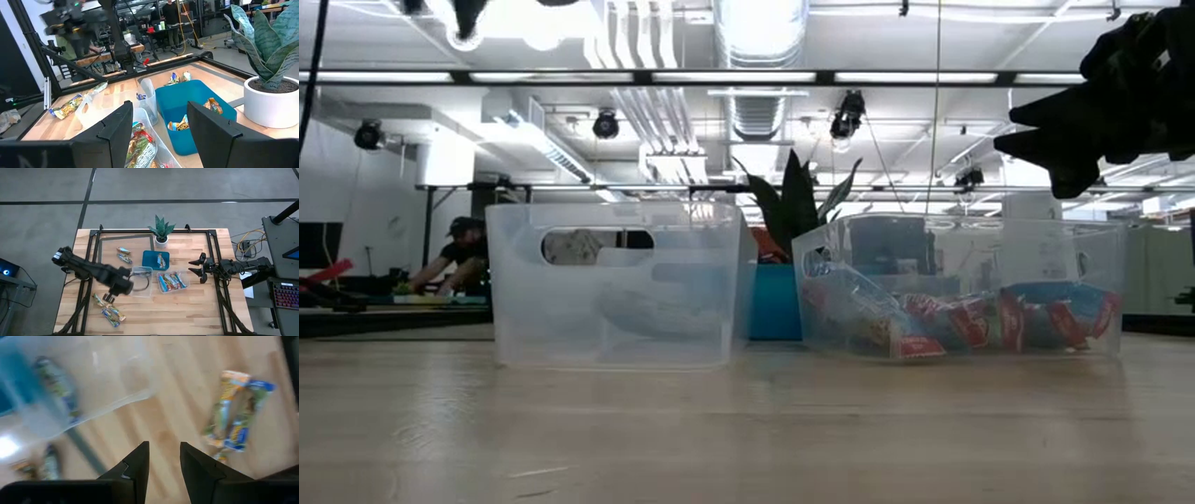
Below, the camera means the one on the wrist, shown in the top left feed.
Query: Horizontal alignment with the potted plant @ x=271, y=93 requires moving which way, left or right?
Result: The answer is right.
Query: how far do the fingers have to go forward to get to the potted plant @ x=271, y=93
Result: Around 15.4 cm to go.
